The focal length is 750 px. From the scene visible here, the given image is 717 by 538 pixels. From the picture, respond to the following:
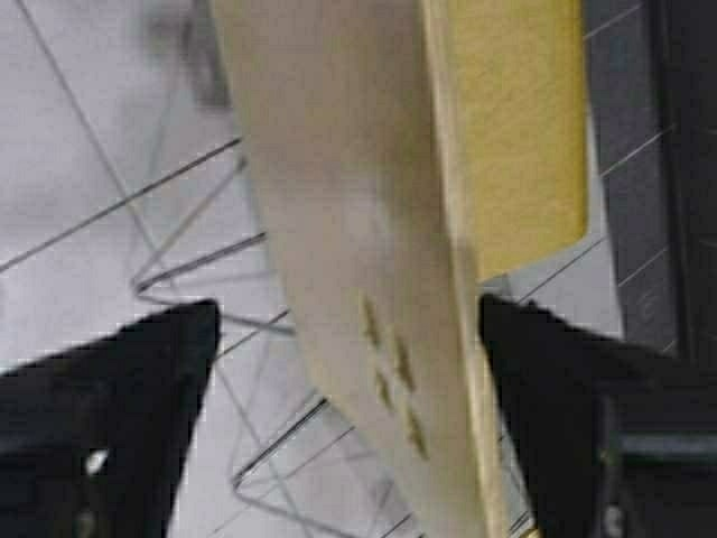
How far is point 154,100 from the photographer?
0.93m

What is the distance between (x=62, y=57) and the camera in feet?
2.81

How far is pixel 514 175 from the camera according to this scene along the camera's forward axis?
749 millimetres

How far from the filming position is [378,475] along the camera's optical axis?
1332 mm

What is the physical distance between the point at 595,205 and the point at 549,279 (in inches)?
6.67

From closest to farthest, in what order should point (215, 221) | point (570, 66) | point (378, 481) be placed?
point (570, 66) < point (215, 221) < point (378, 481)

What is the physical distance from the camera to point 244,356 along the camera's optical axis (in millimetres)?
1108

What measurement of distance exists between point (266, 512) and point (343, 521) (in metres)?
0.17

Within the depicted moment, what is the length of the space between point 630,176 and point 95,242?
1060 mm

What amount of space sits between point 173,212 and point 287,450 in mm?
445

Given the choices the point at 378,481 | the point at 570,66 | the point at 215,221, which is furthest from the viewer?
the point at 378,481

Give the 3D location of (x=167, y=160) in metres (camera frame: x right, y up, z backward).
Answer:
(-0.242, 0.169, -0.957)

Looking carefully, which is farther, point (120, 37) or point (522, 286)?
point (522, 286)

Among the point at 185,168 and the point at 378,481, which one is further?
the point at 378,481

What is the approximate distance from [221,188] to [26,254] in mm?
260

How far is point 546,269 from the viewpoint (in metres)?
1.41

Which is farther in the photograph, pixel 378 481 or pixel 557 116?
pixel 378 481

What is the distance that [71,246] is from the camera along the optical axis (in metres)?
0.93

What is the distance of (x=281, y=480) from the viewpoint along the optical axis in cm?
122.1

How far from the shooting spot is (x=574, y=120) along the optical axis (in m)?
0.78

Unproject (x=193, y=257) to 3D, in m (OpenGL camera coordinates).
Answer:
(-0.222, 0.048, -1.017)

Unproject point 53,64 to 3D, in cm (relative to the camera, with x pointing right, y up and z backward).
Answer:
(-34.8, 26.2, -85.6)

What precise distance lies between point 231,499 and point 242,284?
0.36 metres
